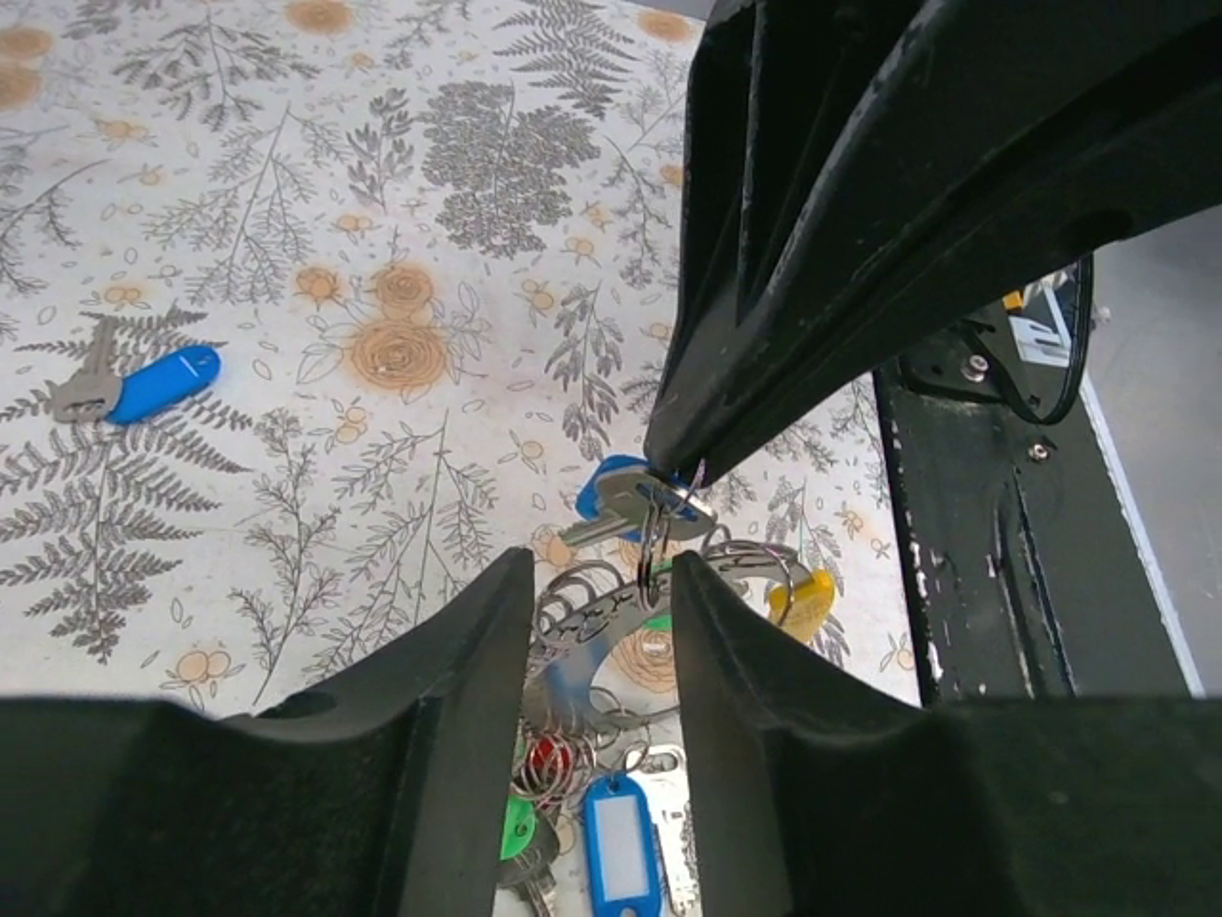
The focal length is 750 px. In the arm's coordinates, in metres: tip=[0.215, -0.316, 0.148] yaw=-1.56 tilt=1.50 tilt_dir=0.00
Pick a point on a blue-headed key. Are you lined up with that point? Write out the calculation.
Blue-headed key: at (606, 490)
Spot straight below the gripper: (574, 622)
Gap right in the image: about 0.002 m
Gap up in the image: about 0.017 m
Image right, in the arm's axes = (cos(yaw), sin(yaw)) = (cos(-1.56), sin(-1.56)) = (0.011, -1.000)
Image up, in the arm's axes = (-sin(yaw), cos(yaw)) = (1.000, 0.011)
Move = gap right * image right + gap up * image up = 0.002 * (0.011, -1.000) + 0.017 * (1.000, 0.011) = (0.017, -0.002) m
Goal = tip + move = (0.215, -0.316) + (0.017, -0.002) = (0.232, -0.318) m
Distance to move = sqrt(0.017^2 + (-0.002)^2) = 0.017 m
Lined up (within 0.02 m)? 0.017 < 0.02, so yes
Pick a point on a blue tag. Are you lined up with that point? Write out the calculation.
Blue tag: at (621, 853)
Spot straight below the gripper: (574, 622)
Gap right in the image: about 0.032 m
Gap up in the image: about -0.033 m
Image right, in the arm's axes = (cos(yaw), sin(yaw)) = (cos(-1.56), sin(-1.56)) = (0.011, -1.000)
Image up, in the arm's axes = (-sin(yaw), cos(yaw)) = (1.000, 0.011)
Move = gap right * image right + gap up * image up = 0.032 * (0.011, -1.000) + (-0.033) * (1.000, 0.011) = (-0.033, -0.032) m
Goal = tip + move = (0.215, -0.316) + (-0.033, -0.032) = (0.182, -0.348) m
Distance to move = sqrt((-0.033)^2 + (-0.032)^2) = 0.046 m
Lined up (within 0.02 m)? 0.046 >= 0.02, so no
